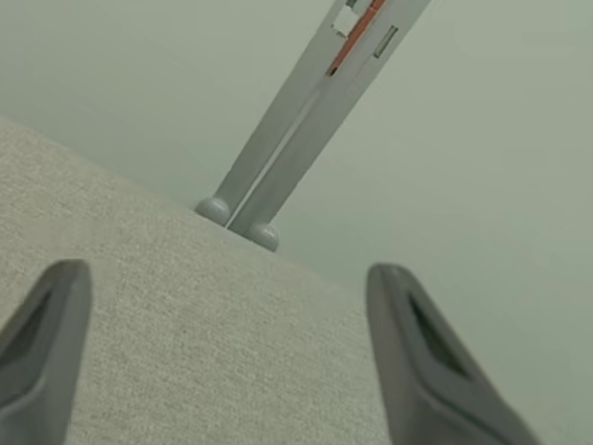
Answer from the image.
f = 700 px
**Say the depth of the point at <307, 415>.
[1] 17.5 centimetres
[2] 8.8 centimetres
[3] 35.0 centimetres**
3

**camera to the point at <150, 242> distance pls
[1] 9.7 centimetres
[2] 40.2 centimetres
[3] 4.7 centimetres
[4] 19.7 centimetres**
2

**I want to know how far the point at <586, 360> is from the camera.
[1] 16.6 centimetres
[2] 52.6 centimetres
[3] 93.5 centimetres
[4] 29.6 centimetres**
3

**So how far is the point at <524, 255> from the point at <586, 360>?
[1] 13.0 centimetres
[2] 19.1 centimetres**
2

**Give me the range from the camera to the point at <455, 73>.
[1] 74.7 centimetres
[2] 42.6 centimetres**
1

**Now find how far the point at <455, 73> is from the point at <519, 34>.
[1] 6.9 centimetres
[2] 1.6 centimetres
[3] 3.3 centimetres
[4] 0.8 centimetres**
1

